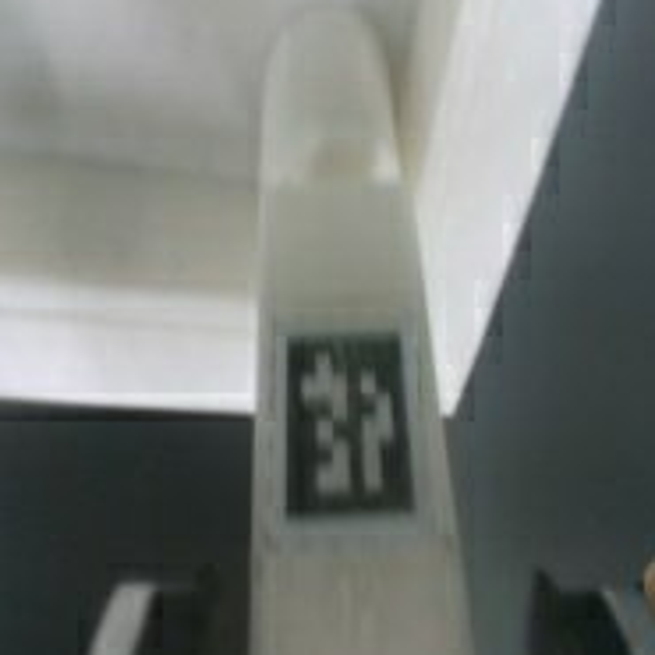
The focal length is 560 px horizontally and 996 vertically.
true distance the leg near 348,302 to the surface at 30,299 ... 0.080 metres
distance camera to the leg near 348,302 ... 0.099 metres
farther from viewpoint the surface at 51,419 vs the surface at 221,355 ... the surface at 51,419
